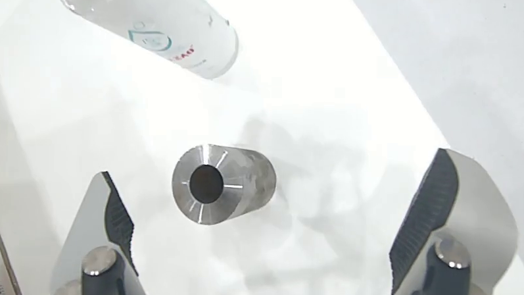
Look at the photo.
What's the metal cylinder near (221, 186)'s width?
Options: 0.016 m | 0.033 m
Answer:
0.033 m
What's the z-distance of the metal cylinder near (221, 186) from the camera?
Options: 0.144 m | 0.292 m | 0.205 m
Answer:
0.144 m
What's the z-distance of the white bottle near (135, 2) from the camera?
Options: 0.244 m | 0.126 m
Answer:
0.126 m
